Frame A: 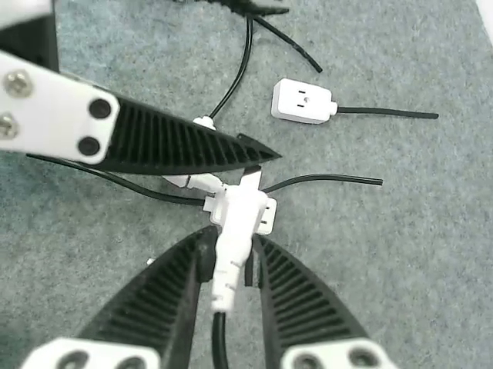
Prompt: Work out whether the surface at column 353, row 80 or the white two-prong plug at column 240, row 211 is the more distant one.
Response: surface at column 353, row 80

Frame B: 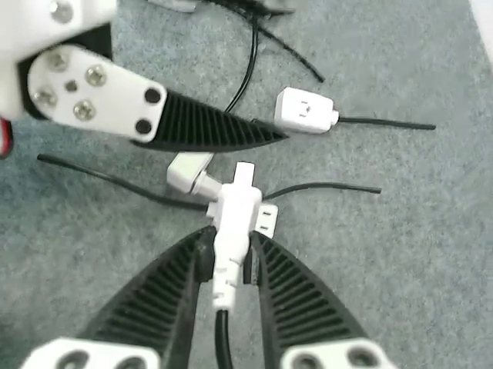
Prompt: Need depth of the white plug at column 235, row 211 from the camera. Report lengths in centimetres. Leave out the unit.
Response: 11.6

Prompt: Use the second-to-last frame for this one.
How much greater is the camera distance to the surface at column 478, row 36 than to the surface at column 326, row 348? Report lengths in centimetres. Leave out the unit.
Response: 32.2

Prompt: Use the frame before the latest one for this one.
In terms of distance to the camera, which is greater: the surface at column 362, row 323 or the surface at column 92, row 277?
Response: surface at column 362, row 323

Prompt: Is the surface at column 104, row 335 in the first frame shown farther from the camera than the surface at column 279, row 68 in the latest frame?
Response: No.

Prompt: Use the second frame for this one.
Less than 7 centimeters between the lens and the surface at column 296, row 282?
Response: No.

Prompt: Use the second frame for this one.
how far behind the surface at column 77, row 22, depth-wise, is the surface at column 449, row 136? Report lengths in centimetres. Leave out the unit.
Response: 29.1

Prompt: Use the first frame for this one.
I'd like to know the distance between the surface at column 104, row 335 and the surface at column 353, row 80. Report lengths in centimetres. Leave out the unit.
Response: 32.2

